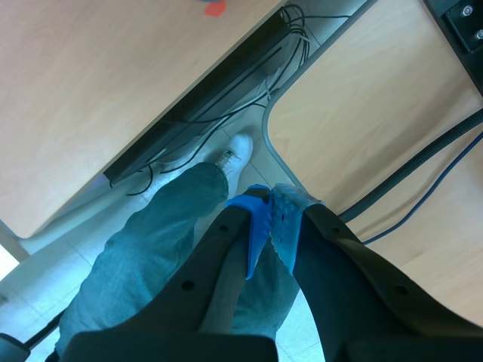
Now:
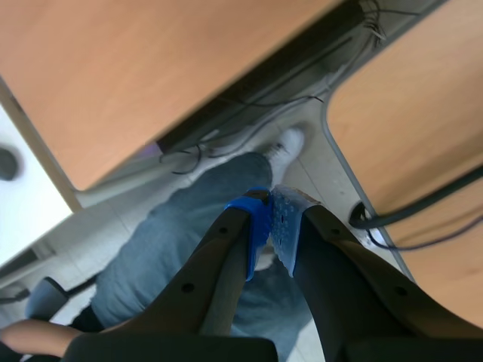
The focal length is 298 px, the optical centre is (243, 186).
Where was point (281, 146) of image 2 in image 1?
[232, 153]
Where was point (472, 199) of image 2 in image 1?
[406, 191]
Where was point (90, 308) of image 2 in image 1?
[56, 353]
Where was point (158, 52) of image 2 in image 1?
[89, 85]
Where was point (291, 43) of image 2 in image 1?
[224, 60]
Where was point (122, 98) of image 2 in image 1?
[57, 136]
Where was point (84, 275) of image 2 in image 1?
[44, 317]
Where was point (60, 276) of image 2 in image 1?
[17, 323]
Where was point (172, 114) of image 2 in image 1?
[114, 146]
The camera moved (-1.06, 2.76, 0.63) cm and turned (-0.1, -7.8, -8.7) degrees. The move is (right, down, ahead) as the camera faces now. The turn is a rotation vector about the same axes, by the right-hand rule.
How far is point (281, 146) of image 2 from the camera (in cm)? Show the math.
Same point in image 1: (232, 153)
Lens distortion: small
Corrected for the turn = (232, 153) rotated by (0.1, 7.8, 8.7) degrees = (278, 154)
Shift in y = 154 − 146 = 8 px, too small to triangulate
Estimated depth ≈ 108.2 cm
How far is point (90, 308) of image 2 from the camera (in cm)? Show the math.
Same point in image 1: (56, 353)
Lens distortion: small
Corrected for the turn = (56, 353) rotated by (0.1, 7.8, 8.7) degrees = (88, 315)
Shift in y = 315 − 308 = 7 px, too small to triangulate
Estimated depth ≈ 81.9 cm
